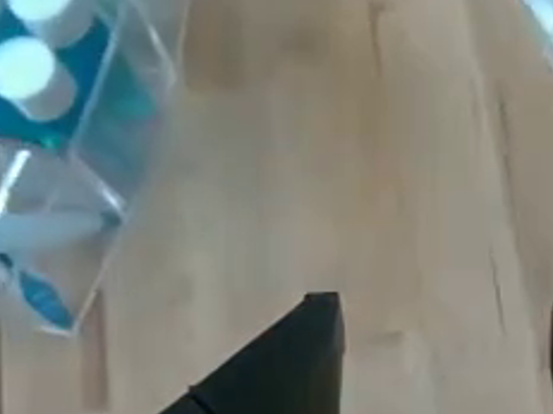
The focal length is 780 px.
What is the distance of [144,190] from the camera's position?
35.1 cm

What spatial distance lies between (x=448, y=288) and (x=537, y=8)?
14.2 centimetres

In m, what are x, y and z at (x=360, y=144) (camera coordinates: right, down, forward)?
(0.039, -0.028, 0.347)

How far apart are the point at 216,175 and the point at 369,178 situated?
0.07m

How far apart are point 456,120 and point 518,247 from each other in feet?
0.21

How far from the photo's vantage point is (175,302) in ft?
1.10

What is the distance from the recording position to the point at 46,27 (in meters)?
0.27

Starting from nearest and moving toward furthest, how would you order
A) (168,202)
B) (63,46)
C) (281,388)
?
(281,388), (63,46), (168,202)

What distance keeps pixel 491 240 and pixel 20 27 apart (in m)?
0.20

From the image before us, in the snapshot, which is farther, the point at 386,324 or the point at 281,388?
the point at 386,324

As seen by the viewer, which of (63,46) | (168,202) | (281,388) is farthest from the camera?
(168,202)

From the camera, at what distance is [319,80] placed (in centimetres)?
35.6

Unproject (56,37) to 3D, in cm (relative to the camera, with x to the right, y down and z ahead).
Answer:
(-7.3, -5.7, 27.1)

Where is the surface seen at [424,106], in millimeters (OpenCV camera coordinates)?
(69, -46, 349)

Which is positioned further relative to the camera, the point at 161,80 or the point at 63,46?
the point at 161,80

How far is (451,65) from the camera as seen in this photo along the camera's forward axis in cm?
35.3

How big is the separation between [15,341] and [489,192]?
0.691 feet

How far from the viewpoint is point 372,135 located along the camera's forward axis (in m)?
0.35

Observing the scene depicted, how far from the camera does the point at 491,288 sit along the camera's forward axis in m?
0.33

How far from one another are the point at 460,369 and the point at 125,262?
0.15 meters

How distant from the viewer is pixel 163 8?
0.37 meters

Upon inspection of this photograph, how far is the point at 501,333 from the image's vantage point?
1.047 feet

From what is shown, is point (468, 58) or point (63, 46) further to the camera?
point (468, 58)
